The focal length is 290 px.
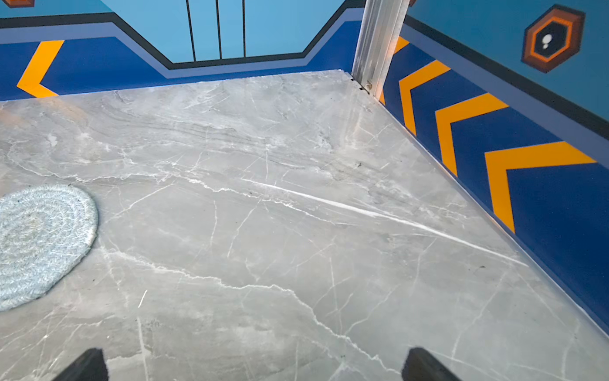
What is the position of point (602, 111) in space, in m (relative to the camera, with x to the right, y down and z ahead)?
(0.218, -0.055, 0.258)

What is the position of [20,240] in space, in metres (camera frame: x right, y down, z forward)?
(-0.210, 0.034, 0.186)

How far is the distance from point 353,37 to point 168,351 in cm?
46.4

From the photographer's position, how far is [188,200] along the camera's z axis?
242 millimetres

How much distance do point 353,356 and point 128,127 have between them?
30.2cm

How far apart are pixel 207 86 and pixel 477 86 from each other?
0.318 metres

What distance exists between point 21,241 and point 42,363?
3.63 inches

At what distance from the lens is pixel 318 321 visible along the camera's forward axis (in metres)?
0.189

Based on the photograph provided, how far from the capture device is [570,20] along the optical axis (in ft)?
0.878

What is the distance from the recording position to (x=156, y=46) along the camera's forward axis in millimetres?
372

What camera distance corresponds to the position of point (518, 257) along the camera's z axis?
250 millimetres

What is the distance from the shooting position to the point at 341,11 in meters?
0.441

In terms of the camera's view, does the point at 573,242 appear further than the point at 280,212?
Yes

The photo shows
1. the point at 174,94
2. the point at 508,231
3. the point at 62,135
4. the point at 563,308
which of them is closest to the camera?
the point at 563,308

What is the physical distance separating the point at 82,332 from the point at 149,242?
6.8 cm

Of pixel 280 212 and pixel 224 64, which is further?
pixel 224 64

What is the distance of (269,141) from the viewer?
1.036 feet

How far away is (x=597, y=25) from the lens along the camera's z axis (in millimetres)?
254

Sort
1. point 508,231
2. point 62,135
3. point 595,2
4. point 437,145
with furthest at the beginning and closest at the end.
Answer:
1. point 437,145
2. point 508,231
3. point 62,135
4. point 595,2

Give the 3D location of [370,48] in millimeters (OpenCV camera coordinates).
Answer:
(95, -202, 471)

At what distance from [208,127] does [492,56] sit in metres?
0.300

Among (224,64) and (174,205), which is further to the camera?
(224,64)

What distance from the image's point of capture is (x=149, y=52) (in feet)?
1.223
